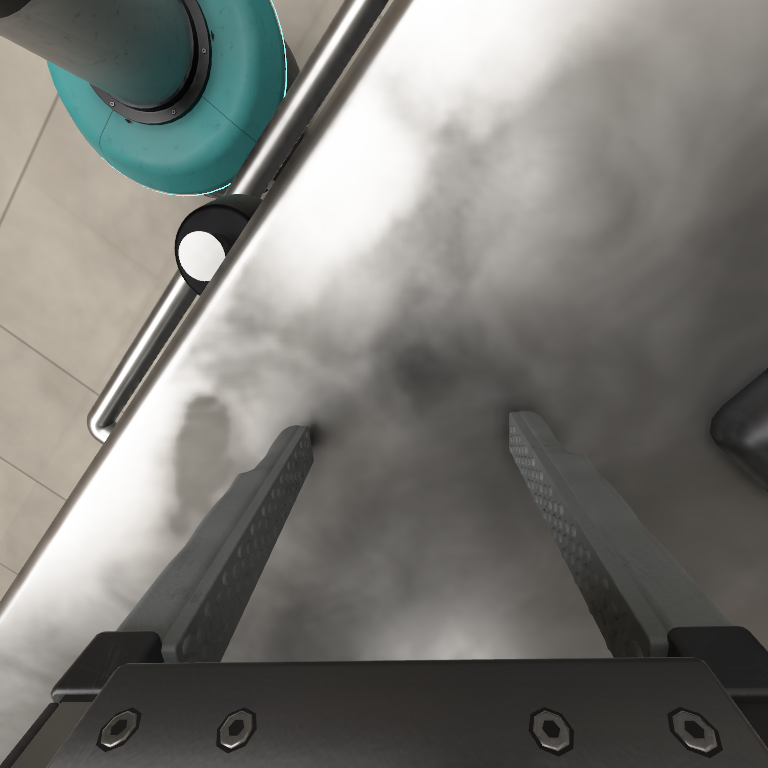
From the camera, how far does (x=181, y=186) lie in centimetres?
65.3

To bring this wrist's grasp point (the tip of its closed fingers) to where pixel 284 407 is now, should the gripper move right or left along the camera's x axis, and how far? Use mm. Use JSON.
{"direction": "left", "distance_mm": 53}

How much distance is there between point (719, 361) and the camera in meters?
0.156

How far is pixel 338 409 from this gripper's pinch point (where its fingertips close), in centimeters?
3.2

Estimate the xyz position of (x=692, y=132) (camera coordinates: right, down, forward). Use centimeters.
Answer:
(10.2, -8.3, 13.4)

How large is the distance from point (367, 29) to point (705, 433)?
13.31 inches

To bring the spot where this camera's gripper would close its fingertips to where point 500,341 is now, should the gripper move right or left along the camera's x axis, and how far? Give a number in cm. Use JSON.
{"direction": "right", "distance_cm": 3.6}

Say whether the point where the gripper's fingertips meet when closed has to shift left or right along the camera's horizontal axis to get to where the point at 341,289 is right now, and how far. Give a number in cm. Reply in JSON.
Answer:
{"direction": "left", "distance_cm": 2.6}

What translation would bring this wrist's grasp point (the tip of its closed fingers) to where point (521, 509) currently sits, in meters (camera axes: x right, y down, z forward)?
(0.052, 0.034, 0.015)

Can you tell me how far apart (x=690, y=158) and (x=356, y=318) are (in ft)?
0.415

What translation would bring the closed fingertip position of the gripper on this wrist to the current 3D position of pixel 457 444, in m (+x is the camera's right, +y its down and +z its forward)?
(0.022, 0.004, 0.007)

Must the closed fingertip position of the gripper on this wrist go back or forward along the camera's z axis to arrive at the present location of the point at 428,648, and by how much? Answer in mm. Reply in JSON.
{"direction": "forward", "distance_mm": 43}

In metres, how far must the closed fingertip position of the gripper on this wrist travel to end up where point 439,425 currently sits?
0.015

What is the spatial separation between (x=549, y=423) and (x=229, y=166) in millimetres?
668

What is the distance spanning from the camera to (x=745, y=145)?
13.4cm

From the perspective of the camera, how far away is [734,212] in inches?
5.51

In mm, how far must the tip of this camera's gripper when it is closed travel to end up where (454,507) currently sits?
44

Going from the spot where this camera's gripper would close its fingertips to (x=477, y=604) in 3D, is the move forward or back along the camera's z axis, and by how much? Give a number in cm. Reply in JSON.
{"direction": "forward", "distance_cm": 3.2}

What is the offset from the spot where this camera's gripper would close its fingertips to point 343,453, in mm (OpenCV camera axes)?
(-28, 9, 12)

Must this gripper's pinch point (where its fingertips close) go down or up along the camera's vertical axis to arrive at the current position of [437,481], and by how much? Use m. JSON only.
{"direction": "down", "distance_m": 0.021}
